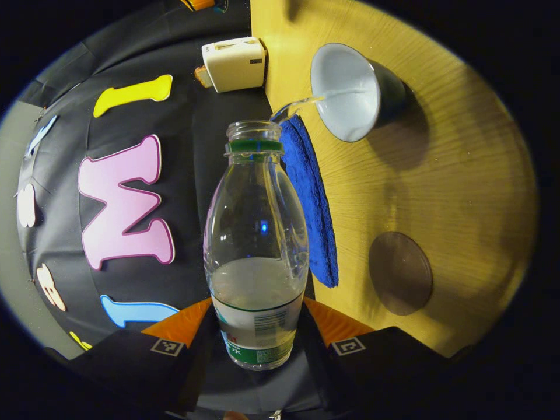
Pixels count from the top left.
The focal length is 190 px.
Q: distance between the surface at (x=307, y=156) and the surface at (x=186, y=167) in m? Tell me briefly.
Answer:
About 0.28 m.
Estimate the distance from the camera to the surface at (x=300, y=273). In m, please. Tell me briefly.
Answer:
Depth: 0.10 m.
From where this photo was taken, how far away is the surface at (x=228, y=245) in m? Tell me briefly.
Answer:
Its depth is about 0.09 m.
